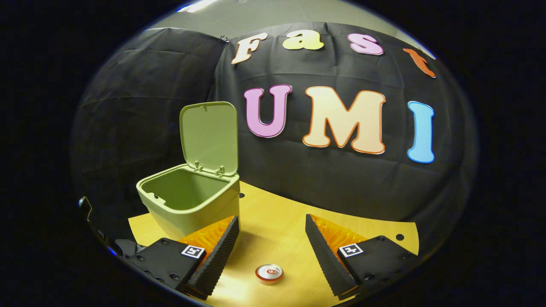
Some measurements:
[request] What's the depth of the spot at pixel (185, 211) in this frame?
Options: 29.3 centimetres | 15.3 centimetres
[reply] 15.3 centimetres
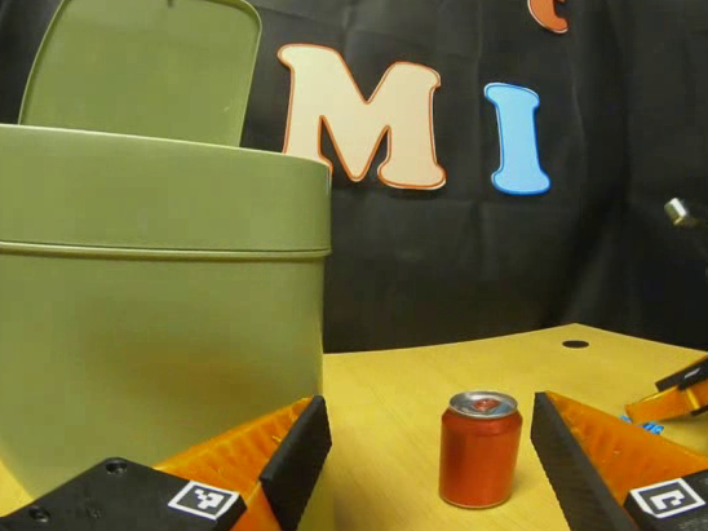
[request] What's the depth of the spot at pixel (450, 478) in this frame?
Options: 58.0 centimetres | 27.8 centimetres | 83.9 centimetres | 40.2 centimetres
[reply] 27.8 centimetres
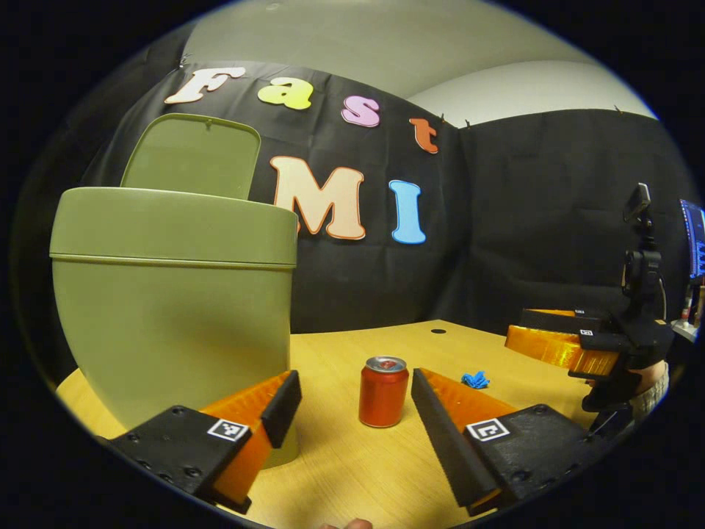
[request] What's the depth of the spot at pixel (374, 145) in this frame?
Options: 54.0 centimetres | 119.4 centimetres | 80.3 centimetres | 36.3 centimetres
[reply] 80.3 centimetres
